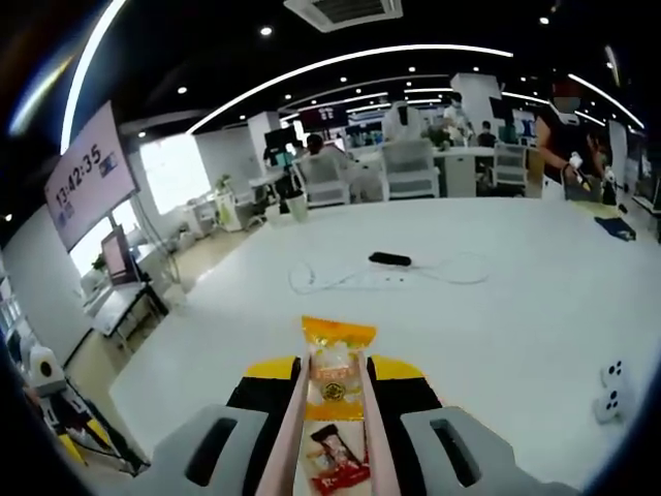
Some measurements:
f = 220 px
the spot at (x=237, y=99) to the spot at (x=209, y=127) straight line (inches): 70.3
further back: the spot at (x=315, y=225) or the spot at (x=207, y=353): spot at (x=315, y=225)
distance between the spot at (x=384, y=207) and the spot at (x=324, y=129) (inches): 81.8
depth of the spot at (x=324, y=129) (inches): 96.3
